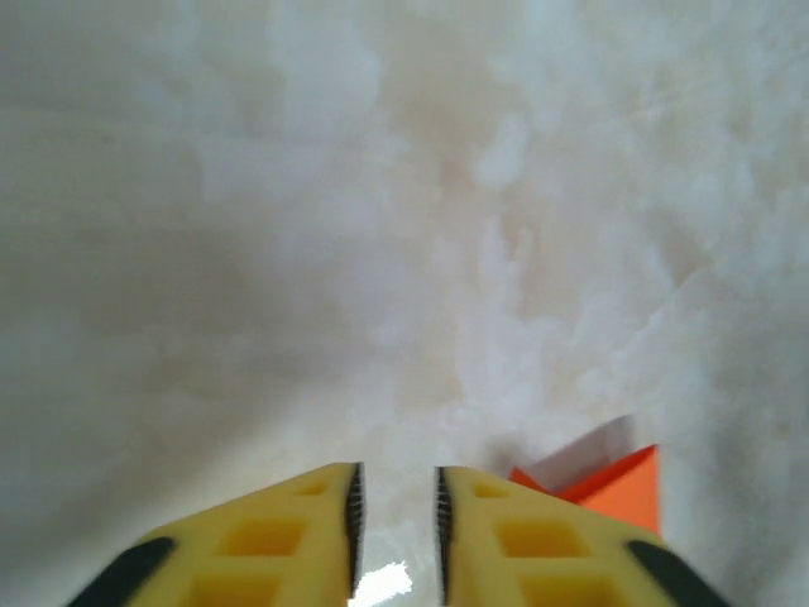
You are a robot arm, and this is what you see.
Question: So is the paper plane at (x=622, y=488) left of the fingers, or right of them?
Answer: I'd say right.

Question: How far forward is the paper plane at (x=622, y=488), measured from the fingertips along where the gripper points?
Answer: Something like 2 inches.

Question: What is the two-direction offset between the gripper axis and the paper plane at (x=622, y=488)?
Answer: You'd move 3 inches right and 2 inches down.

